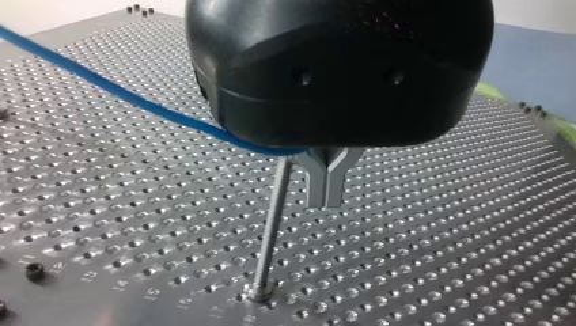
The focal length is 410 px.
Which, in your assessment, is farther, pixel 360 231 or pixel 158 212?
pixel 360 231

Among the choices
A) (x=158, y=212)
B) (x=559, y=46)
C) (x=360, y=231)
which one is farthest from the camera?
(x=559, y=46)

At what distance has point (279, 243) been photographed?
0.312 m

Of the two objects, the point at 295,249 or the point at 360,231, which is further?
the point at 360,231

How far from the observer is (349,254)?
0.322m

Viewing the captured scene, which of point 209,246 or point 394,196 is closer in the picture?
point 209,246

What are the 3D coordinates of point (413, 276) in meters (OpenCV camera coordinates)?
(0.092, 0.079, 0.312)

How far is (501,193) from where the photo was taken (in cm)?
46.2

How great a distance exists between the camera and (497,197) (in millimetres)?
451

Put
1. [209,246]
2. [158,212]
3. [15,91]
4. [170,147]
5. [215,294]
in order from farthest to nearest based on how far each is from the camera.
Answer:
[15,91] > [170,147] > [158,212] > [209,246] > [215,294]

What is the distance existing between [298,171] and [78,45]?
1.291 feet

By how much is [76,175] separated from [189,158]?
97 mm

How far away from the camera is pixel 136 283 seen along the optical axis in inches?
10.04

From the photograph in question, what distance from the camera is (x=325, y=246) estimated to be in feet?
1.063

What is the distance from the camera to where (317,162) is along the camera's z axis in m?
0.155

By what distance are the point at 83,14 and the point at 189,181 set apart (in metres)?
0.557

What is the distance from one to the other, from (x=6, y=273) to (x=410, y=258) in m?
0.276

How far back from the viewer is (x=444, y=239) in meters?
0.361

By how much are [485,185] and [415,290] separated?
22.7 centimetres

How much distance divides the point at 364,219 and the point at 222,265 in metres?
0.141

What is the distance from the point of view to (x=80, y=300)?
0.236 m

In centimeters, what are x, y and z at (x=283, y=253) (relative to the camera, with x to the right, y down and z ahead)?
(-0.6, 6.0, 30.4)

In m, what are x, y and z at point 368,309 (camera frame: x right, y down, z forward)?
(0.052, 0.092, 0.277)
